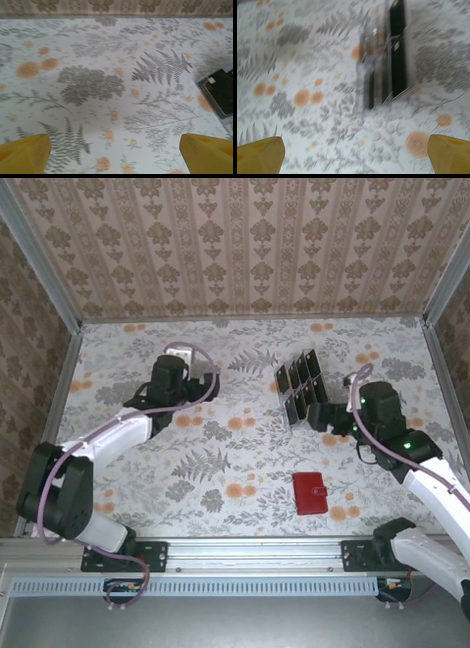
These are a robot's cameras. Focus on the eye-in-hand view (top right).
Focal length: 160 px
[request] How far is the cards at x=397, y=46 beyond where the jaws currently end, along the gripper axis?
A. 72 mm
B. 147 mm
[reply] B. 147 mm
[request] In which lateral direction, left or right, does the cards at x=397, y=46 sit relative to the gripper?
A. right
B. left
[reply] A. right
